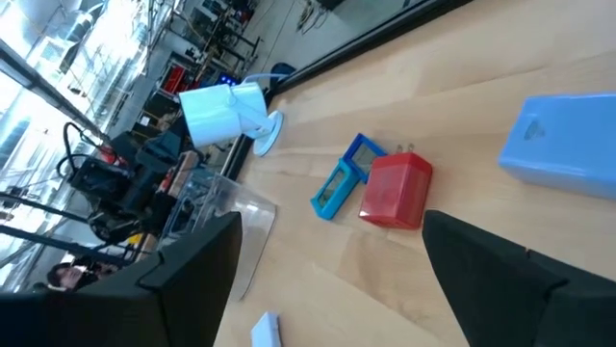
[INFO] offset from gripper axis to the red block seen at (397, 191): 2.3 in to the right, 1.6 in down.
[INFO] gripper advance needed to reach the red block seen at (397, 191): 4.8 in.
